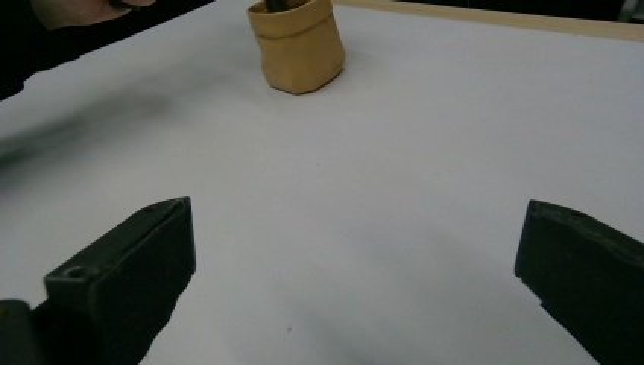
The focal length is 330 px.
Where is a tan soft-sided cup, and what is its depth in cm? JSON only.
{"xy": [296, 32], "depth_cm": 28.4}
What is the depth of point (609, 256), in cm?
6.0
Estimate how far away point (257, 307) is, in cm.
17.2
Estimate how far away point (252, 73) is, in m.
0.380
